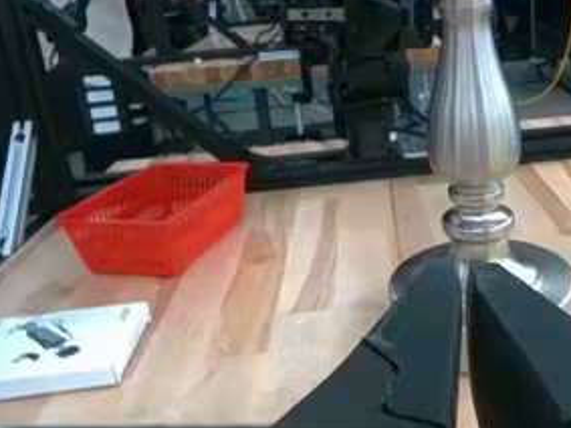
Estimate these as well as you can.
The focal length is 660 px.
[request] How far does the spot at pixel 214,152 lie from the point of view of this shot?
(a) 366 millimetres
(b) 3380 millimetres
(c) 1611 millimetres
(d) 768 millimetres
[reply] d
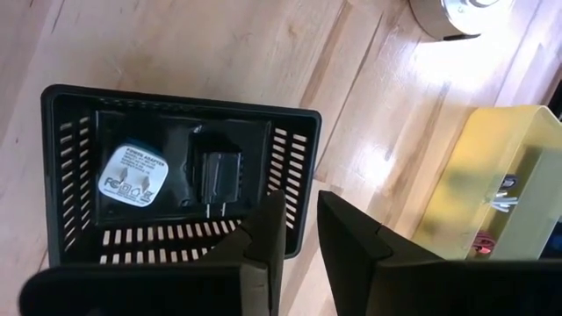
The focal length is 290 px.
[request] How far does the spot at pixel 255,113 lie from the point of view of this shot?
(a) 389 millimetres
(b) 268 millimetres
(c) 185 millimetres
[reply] c
